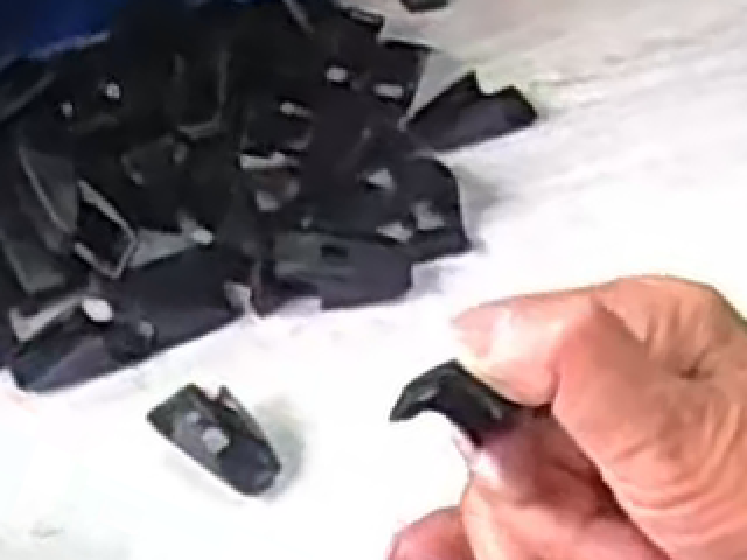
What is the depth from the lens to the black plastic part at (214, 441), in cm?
46.7
